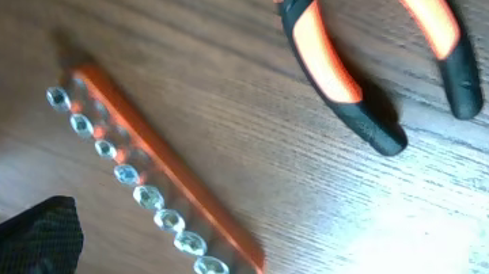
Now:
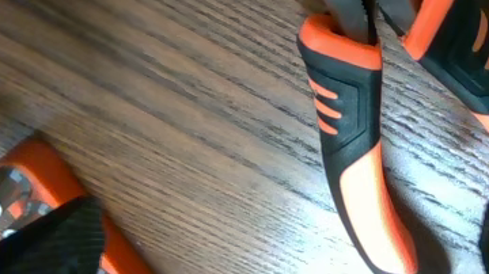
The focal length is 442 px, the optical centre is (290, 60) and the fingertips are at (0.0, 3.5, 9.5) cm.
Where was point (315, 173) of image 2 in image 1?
[286, 51]
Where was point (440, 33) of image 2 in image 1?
out of view
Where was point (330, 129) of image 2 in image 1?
out of view
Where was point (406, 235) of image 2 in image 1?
[350, 74]
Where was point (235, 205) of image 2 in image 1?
[233, 88]
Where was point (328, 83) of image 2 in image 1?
out of view
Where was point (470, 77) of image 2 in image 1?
out of view
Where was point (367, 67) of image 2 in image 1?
out of view
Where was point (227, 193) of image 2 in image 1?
[226, 78]
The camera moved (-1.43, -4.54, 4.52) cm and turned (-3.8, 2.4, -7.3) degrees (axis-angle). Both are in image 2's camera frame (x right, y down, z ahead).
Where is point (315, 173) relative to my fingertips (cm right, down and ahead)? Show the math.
In image 1: (286, 51)
Lens distortion: small
Corrected for the turn = (286, 51) rotated by (3.8, -2.4, 7.3) degrees = (271, 20)
Disparity in y = 20 - 173 = -153 px
Pixels from centre = 20 - 60 = -40 px
Depth = (focal length * move down - pixels from centre * move ahead) / disparity = (442 * (-4.54) - (-40) * 4.52) / (-153) = (-2006.68 - (-180.8)) / (-153) = -1825.88 / (-153) = 11.9 cm
Right of the camera = (x - centre x) * depth / focal length = (315 - 290) * 11.9 / 442 = 0.7 cm
Down from the camera = (y - centre y) * depth / focal length = (173 - 60) * 11.9 / 442 = 3.0 cm
Offset = (right, down, depth) - fingertips = (0.7, 3.0, 11.9) - (0.0, 3.5, 9.5) = (0.7, -0.5, 2.4) cm
Between the fingers? no
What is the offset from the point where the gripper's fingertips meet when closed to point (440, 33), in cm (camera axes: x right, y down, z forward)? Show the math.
In image 1: out of view, so can't triangulate
Depth by eye ~ 8.3 cm
Right of the camera = (x - centre x) * depth / focal length = (440 - 290) * 8.3 / 442 = 2.8 cm
Down from the camera = (y - centre y) * depth / focal length = (33 - 60) * 8.3 / 442 = -0.5 cm
Offset = (right, down, depth) - fingertips = (2.8, -0.5, 8.3) - (0.0, 3.5, 9.5) = (2.8, -4.0, -1.2) cm
Between the fingers? no
